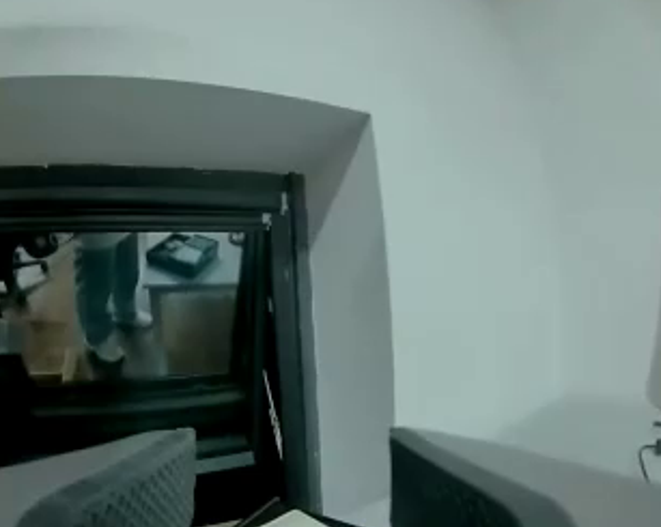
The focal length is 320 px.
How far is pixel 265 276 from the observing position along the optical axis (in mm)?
765

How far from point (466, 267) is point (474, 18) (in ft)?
2.360

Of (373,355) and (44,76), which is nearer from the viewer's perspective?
(44,76)

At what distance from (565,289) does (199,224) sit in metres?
0.895

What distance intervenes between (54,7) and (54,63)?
10.8 cm

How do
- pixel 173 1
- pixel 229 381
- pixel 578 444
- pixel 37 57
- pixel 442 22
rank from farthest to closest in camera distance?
pixel 229 381
pixel 442 22
pixel 578 444
pixel 173 1
pixel 37 57

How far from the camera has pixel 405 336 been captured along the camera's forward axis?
48.2 centimetres

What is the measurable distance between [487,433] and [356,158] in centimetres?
56.8

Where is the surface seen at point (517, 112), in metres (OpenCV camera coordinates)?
(0.484, -0.383, 0.743)

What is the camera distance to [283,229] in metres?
0.713

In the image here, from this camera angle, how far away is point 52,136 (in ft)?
1.346

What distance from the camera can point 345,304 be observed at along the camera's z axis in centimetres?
58.8

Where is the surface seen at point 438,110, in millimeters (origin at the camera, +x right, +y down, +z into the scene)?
(211, -294, 588)

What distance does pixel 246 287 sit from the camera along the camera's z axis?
0.926m

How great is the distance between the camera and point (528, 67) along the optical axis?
31.40 inches

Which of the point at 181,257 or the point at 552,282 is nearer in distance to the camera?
the point at 552,282

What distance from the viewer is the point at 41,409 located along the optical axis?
818 millimetres

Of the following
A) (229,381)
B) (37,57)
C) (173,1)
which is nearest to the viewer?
(37,57)

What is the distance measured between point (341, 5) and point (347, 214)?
0.400 meters

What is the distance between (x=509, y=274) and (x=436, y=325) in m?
0.235

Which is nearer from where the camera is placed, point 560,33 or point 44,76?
point 44,76

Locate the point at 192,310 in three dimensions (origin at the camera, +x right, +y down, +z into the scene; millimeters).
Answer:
(-613, 212, 1356)

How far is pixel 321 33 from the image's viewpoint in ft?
1.598
